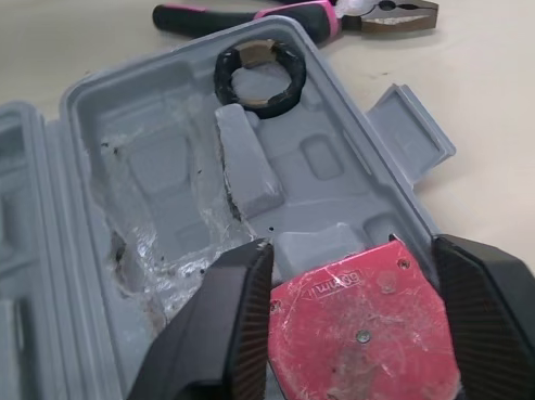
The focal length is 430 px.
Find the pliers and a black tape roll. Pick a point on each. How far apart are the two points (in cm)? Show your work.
Pliers: pixel (327, 8), depth ≈ 21.9 cm
Black tape roll: pixel (252, 53), depth ≈ 20.4 cm
Offset in the image plane ≈ 4.7 cm
Depth offset = 21.9 - 20.4 = 1.5 cm
Total distance = sqrt(offset in the image plane^2 + depth offset^2) = sqrt(4.7^2 + 1.5^2) = 4.9 cm
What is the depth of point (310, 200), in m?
0.166
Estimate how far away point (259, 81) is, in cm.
19.8
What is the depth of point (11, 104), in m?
0.189
